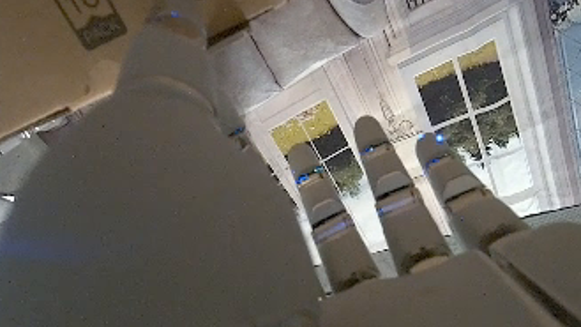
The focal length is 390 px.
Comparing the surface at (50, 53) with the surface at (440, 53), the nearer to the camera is the surface at (50, 53).
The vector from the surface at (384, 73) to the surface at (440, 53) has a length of 11.7 centimetres.
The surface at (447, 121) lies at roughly 86.5 centimetres from the camera.
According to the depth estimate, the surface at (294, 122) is 91.3 centimetres from the camera.
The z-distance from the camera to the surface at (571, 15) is 73.7 centimetres.
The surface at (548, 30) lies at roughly 75.4 centimetres from the camera.
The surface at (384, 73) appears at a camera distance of 83.8 centimetres.
